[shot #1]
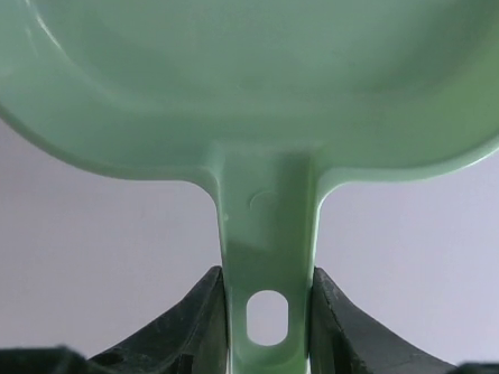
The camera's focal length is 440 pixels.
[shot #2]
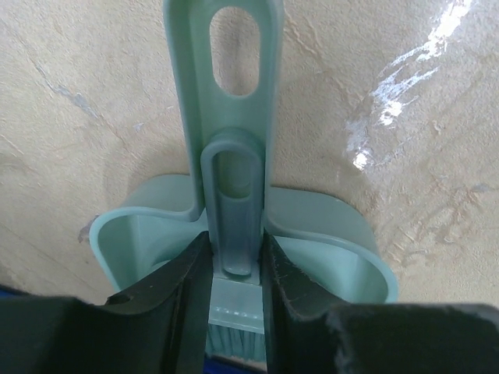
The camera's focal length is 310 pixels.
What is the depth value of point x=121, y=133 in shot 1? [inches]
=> Around 4.5 inches.
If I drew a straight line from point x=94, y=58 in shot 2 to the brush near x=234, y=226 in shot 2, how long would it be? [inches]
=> Around 3.5 inches.
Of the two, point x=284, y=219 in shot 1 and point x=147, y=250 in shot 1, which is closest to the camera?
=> Point x=284, y=219 in shot 1.
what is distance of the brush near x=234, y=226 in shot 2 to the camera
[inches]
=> Around 4.9 inches.
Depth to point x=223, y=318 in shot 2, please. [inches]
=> Around 6.9 inches.
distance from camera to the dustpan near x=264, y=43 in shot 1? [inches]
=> Around 4.7 inches.
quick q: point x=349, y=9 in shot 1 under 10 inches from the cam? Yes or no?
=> Yes.
